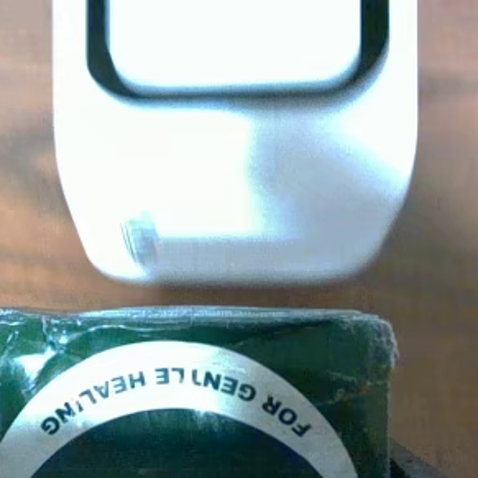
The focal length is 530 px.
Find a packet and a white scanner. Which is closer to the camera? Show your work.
Packet: at (178, 426), depth ≈ 7.8 cm
White scanner: at (237, 101), depth ≈ 12.6 cm
Depths: 7.8 < 12.6
Closer: packet
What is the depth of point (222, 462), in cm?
7.7
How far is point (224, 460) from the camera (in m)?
0.077
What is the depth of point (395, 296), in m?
0.173
